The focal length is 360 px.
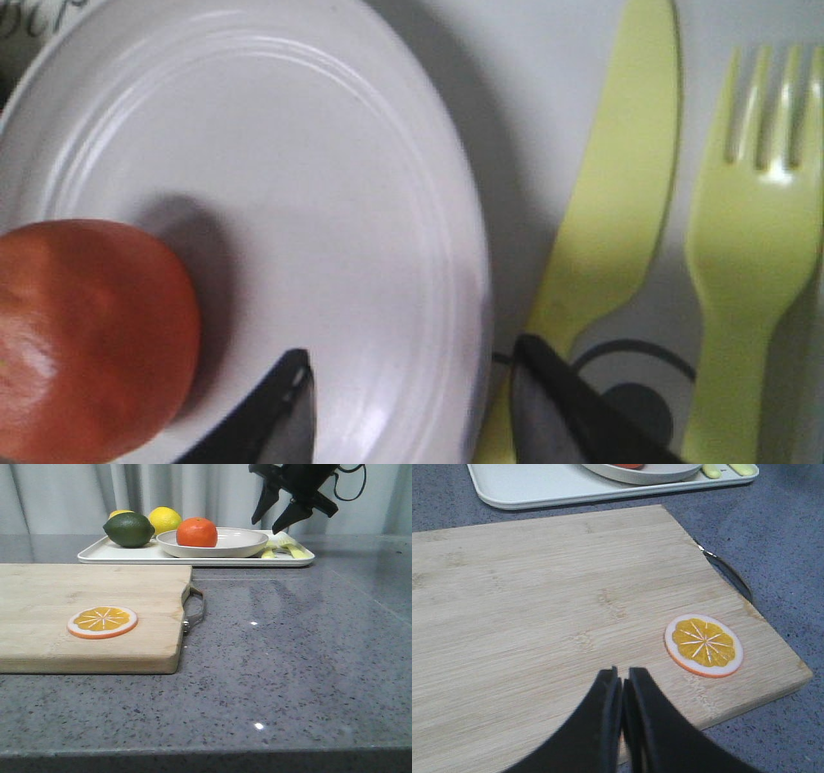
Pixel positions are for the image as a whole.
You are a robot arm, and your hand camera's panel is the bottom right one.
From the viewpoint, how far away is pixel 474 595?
0.914 feet

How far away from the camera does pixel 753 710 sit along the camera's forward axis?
0.261 m

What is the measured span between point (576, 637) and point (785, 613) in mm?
197

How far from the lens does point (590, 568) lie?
12.50 inches

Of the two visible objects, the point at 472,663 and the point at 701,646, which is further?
the point at 701,646

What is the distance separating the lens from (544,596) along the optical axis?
0.288 metres

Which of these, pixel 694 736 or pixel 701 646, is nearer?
pixel 694 736

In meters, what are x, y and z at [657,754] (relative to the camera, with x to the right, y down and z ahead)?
(0.008, 0.026, 0.071)

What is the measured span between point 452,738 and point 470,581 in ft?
0.419

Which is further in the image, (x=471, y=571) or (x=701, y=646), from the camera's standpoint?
(x=471, y=571)

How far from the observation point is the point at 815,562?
0.395 meters

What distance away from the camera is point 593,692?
104mm

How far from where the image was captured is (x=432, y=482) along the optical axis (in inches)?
15.83

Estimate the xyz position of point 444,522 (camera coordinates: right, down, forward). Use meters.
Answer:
(-0.168, -0.094, 0.358)

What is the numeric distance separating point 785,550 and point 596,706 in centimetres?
37.6

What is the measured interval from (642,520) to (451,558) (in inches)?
7.39

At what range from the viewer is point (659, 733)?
0.080 meters

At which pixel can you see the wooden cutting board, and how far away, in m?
(533,631), 0.263 m
